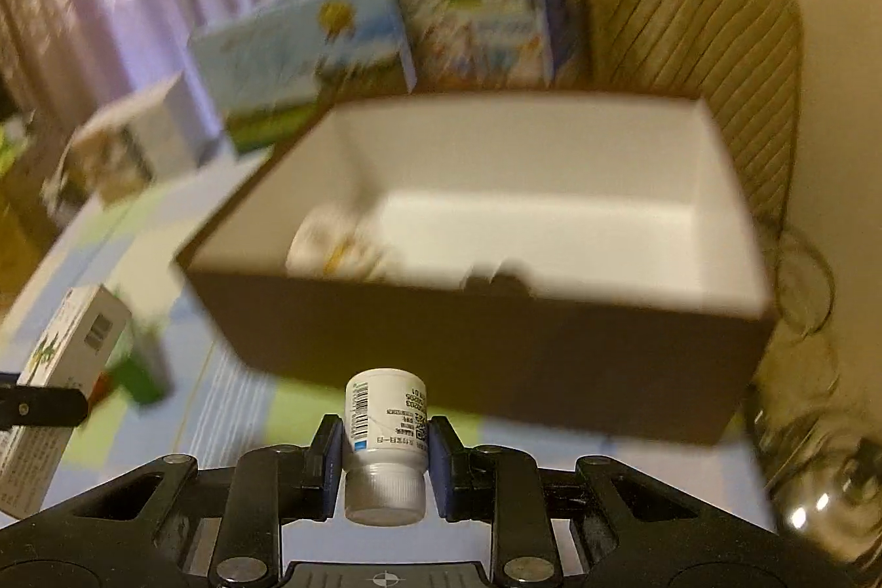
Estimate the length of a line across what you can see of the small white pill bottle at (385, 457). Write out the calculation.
True size ≈ 4.5 cm
Edge pixels: (385, 368), (385, 526)
Apparent size = 526 - 368 = 158 px
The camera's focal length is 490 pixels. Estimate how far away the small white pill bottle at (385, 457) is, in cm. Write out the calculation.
Depth = focal length × true size / apparent size = 490 × 4.5 / 158 = 14.0 cm
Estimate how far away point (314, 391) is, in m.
0.345
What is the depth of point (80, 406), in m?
0.193
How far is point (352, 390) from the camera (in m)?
0.143
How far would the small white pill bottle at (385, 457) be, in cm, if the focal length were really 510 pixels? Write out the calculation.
Depth = focal length × true size / apparent size = 510 × 4.5 / 158 = 14.5 cm
